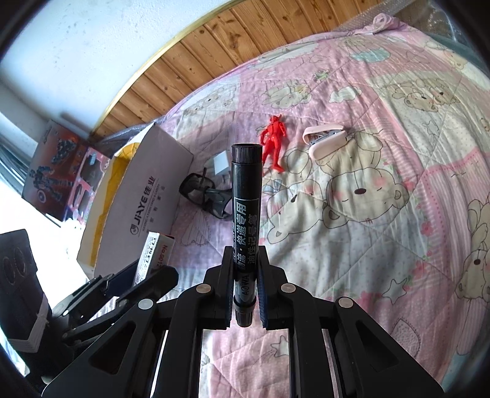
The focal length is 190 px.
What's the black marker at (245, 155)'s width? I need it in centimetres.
1.2 centimetres

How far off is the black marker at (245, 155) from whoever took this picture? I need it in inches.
3.0 inches

